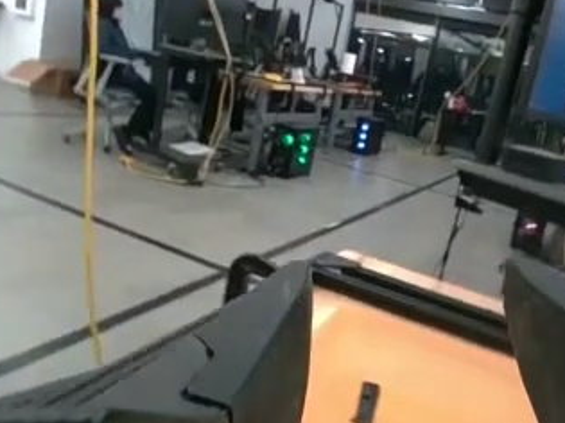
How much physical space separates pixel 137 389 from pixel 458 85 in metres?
6.425

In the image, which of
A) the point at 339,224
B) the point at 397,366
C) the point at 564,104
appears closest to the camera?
the point at 397,366

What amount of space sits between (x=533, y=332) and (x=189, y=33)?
5.082m

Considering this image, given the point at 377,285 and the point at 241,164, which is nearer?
the point at 377,285

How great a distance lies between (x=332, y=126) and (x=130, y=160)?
2319mm

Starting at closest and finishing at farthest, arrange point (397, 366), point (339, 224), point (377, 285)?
point (397, 366), point (377, 285), point (339, 224)

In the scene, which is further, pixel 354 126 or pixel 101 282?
pixel 354 126

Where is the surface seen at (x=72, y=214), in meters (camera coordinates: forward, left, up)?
(3.461, 1.174, -0.008)

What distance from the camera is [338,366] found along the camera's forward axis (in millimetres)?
562

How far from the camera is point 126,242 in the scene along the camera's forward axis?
3.199 metres

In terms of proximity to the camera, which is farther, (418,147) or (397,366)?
(418,147)

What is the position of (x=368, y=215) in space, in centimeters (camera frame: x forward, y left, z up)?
(454.5, -68.8, -3.2)

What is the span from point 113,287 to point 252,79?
2.949m

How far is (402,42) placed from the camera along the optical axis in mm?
6023

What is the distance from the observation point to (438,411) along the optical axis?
0.531m

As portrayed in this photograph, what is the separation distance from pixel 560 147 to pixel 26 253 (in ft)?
8.076

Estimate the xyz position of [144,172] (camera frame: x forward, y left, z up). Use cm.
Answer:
(467.1, 105.4, 30.8)

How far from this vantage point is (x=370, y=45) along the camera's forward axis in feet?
19.840

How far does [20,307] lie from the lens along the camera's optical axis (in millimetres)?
2371

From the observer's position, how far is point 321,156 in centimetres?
642.0

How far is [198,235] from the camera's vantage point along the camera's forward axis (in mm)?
3509

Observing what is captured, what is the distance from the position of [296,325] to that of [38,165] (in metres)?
4.396

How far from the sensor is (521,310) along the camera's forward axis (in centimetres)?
9.5
